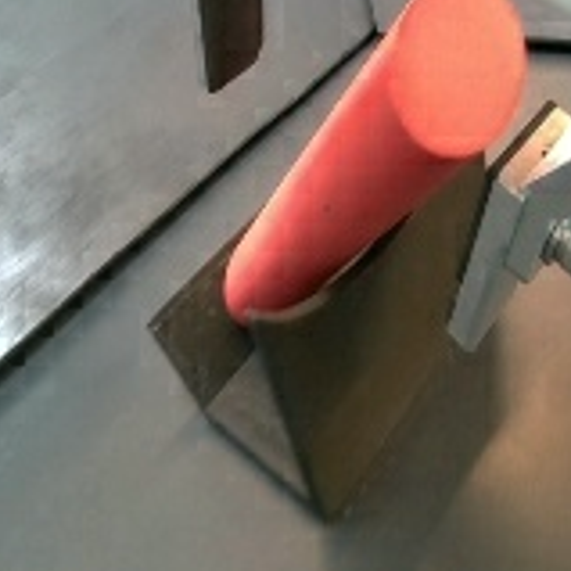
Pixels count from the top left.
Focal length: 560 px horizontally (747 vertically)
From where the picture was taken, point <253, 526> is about 21.6 centimetres away.
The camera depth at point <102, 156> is 39.3 centimetres.
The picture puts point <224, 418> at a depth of 24.8 centimetres.
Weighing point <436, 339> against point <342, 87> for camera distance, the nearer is point <436, 339>.
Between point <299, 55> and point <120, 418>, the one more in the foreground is point <120, 418>.
